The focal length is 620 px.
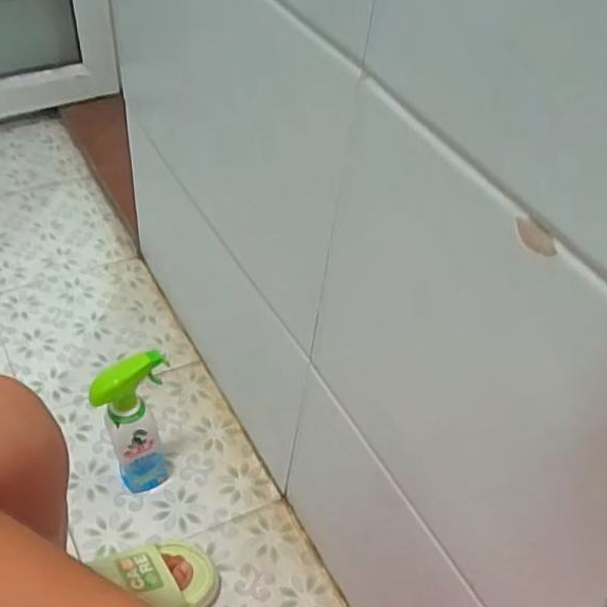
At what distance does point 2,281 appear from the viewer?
1.216 meters

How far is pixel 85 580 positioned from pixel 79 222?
115.0cm

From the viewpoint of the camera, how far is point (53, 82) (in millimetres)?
1578

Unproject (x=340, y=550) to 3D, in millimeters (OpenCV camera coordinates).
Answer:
(54, 362, 848)

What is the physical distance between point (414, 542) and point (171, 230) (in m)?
0.989

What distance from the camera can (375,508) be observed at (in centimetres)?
82.3

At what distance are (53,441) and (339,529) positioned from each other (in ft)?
1.779

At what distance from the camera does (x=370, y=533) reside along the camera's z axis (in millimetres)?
831

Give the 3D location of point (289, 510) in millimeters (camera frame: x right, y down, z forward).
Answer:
(-21, 309, 870)

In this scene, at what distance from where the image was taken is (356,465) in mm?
812

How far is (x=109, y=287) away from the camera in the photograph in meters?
1.211

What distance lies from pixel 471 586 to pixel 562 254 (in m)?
0.301

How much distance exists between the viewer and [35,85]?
155.4 cm

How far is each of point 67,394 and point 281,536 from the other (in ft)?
1.467

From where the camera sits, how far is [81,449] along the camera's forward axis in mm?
936

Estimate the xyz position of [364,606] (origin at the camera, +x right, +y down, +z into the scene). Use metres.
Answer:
(0.088, 0.441, 0.831)

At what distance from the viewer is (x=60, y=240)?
1.333 m

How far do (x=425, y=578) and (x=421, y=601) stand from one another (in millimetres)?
35
